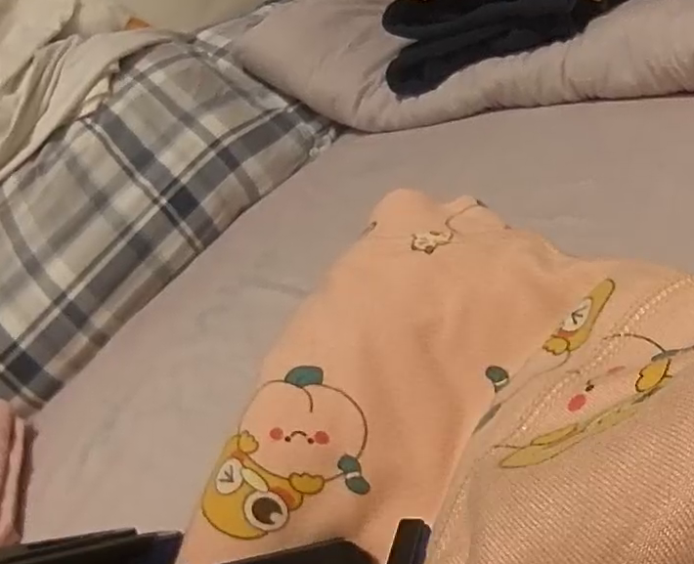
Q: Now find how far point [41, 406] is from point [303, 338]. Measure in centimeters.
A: ~59.9 centimeters
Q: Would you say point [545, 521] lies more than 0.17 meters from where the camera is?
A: no
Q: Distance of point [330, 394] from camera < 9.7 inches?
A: yes
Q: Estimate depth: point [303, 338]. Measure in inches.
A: Maybe 6.9 inches.
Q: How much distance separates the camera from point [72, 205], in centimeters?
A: 69.1 centimeters, roughly.
